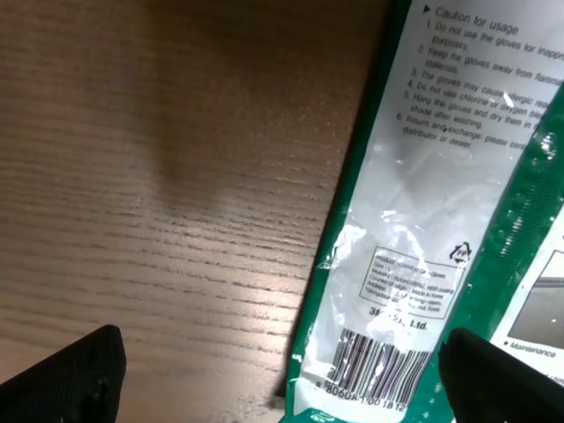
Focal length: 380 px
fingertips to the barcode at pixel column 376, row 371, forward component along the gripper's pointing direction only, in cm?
In the pointing direction, the distance still to close between the jaws and the barcode at pixel column 376, row 371 is 4.2cm.

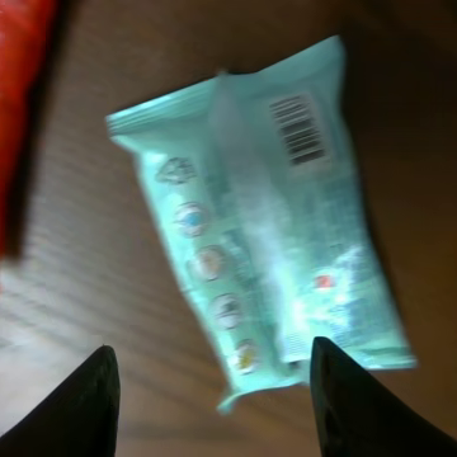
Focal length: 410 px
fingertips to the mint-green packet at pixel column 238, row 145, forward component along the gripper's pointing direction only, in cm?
In the pointing direction, the distance still to close between the jaws and the mint-green packet at pixel column 238, row 145 is 6.9cm.

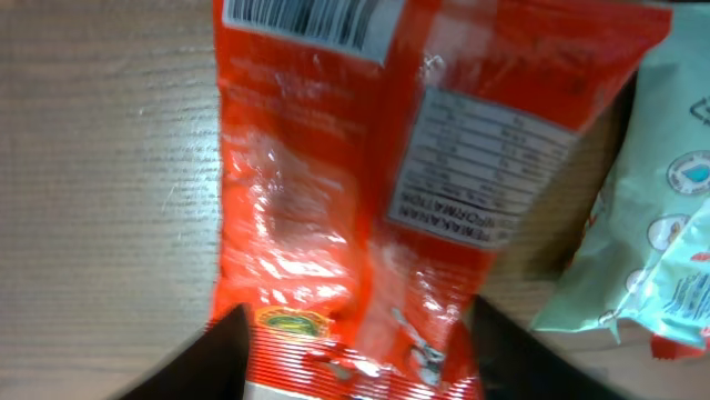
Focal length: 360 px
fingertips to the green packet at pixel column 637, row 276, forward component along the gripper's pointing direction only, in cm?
In the pointing direction, the distance still to close between the jaws and the green packet at pixel column 637, row 276 is 3.6cm.

